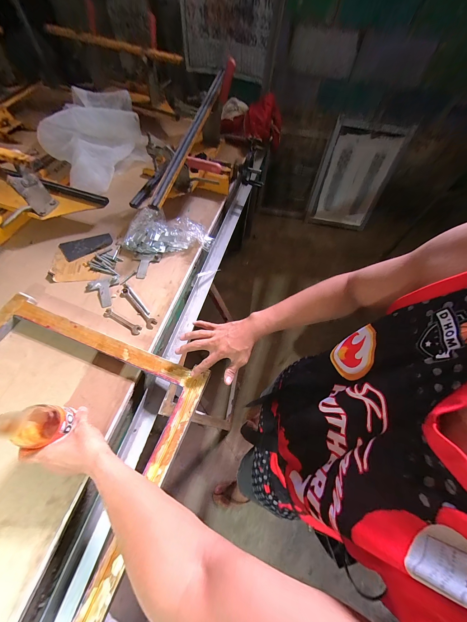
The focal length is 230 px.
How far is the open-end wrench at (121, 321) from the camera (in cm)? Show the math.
Edges: (104, 311), (140, 332)
Real size across the line of sight ~ 10.4 cm
Size in pixels = sqrt((140 - 104)**2 + (332 - 311)**2) = 42 px
Distance = focal length * real size / size in pixels = 230 * 10.4 / 42 = 57.0 cm
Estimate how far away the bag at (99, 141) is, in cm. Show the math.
Edges: (49, 155), (127, 90)
Real size across the line of sight ~ 37.7 cm
Size in pixels = sqrt((127 - 49)**2 + (155 - 90)**2) = 102 px
Distance = focal length * real size / size in pixels = 230 * 37.7 / 102 = 85.0 cm
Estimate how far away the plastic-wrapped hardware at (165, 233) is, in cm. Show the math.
Edges: (128, 226), (210, 246)
Real size across the line of sight ~ 25.6 cm
Size in pixels = sqrt((210 - 128)**2 + (246 - 226)**2) = 84 px
Distance = focal length * real size / size in pixels = 230 * 25.6 / 84 = 70.1 cm
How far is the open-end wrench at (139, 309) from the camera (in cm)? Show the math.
Edges: (122, 287), (153, 326)
Real size across the line of sight ~ 13.0 cm
Size in pixels = sqrt((153 - 122)**2 + (326 - 287)**2) = 50 px
Distance = focal length * real size / size in pixels = 230 * 13.0 / 50 = 59.8 cm
